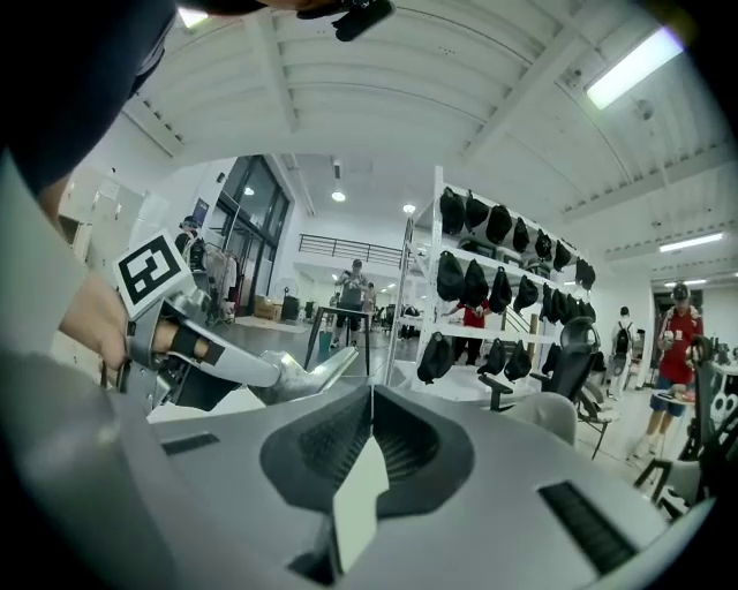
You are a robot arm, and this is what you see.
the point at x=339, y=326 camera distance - 3.32m
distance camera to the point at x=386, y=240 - 6.41m
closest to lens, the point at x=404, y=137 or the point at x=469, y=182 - the point at x=404, y=137
